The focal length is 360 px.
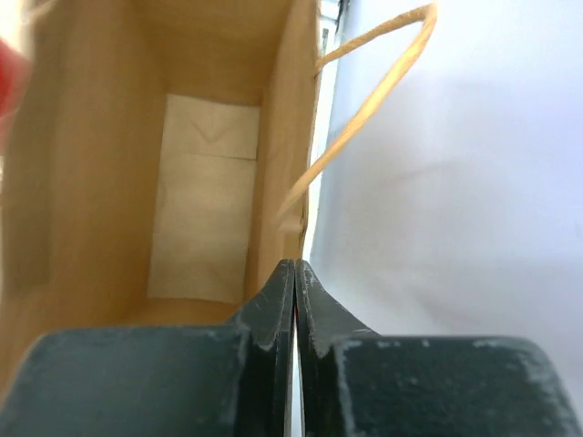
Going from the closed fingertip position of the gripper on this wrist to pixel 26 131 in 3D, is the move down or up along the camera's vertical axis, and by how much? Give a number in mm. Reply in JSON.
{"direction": "up", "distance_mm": 70}

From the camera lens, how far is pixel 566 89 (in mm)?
185

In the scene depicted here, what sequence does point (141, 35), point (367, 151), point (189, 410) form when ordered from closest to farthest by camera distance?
point (189, 410)
point (141, 35)
point (367, 151)

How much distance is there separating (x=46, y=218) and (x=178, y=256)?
22.3 centimetres

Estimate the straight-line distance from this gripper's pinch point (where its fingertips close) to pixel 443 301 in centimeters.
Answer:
14.6

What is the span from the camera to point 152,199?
0.423 meters

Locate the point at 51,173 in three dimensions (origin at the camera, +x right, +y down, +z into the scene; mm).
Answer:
(-158, -32, 227)

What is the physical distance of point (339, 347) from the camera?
3.4cm

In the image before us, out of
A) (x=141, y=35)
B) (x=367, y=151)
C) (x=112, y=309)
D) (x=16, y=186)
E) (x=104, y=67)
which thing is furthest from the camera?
(x=367, y=151)

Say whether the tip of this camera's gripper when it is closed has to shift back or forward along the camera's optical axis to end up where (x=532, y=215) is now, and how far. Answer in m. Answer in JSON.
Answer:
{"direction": "forward", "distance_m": 0.044}

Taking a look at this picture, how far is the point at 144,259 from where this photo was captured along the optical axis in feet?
1.370

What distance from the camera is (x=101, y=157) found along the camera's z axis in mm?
289

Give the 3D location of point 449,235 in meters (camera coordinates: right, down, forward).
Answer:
(0.106, 0.008, 0.252)

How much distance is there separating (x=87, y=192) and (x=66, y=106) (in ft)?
0.229

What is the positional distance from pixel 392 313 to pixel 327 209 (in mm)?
206

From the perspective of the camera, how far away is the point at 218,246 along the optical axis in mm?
456

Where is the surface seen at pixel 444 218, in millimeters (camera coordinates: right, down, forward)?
(106, -4, 261)

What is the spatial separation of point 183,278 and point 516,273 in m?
0.367

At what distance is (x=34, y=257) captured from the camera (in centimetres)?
21.8

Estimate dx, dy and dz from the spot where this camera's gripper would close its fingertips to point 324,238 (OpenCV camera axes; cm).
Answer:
(3.6, 0.1, 32.5)

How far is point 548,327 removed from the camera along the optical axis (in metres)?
0.175

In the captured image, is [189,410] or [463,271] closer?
[189,410]

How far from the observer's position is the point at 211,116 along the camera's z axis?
1.435ft

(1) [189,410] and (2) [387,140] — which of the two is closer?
(1) [189,410]

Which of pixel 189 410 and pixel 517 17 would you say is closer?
pixel 189 410

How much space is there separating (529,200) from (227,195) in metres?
0.338

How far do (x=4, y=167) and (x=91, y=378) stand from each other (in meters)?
0.209
